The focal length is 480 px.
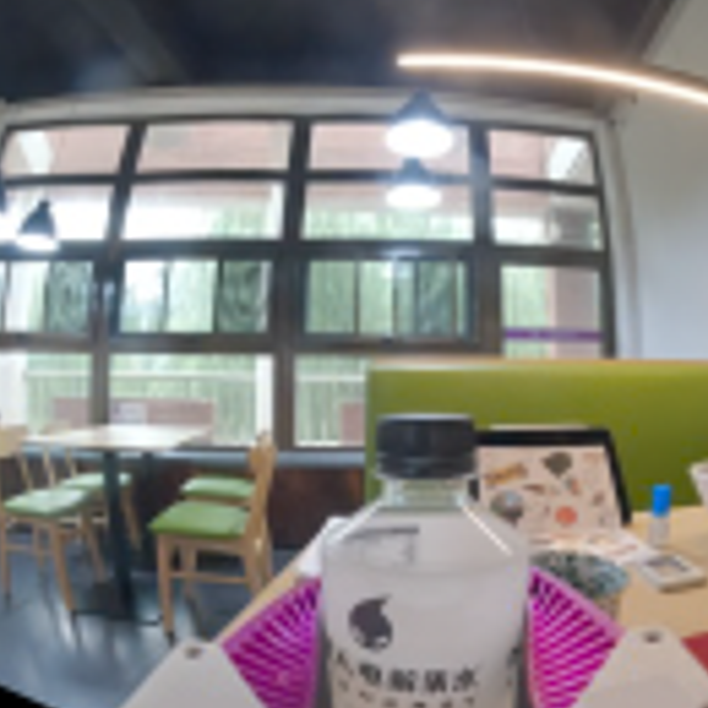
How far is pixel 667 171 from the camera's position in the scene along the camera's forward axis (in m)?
2.353

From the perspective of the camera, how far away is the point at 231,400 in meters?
3.038

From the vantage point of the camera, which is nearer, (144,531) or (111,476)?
(111,476)

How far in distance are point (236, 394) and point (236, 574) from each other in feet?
3.926

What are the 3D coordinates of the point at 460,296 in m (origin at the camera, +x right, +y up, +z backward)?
(0.740, 0.411, -3.292)

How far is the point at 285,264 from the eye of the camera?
3.164 m

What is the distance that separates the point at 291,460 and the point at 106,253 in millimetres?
1924

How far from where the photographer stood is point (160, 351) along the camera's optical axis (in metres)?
2.986

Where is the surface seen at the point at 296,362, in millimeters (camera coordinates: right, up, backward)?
(-379, -49, -3119)

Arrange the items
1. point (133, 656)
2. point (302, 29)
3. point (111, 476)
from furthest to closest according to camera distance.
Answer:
point (302, 29) → point (111, 476) → point (133, 656)

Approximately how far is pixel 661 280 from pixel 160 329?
330.4 cm

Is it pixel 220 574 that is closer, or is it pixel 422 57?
pixel 422 57

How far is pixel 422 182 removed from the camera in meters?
2.538

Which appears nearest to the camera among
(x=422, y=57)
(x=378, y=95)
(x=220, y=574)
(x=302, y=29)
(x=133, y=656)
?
(x=422, y=57)

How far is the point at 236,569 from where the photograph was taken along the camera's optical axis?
232.0 centimetres

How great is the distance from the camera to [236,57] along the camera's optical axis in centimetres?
286.1

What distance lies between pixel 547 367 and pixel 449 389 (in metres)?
0.290

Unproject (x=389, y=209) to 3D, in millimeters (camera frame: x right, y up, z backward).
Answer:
(231, 1035, -3298)

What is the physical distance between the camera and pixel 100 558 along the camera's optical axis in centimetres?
194.6

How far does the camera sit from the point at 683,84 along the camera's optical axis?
985 mm

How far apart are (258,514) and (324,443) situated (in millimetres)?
1348

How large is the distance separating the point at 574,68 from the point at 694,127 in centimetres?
161.0
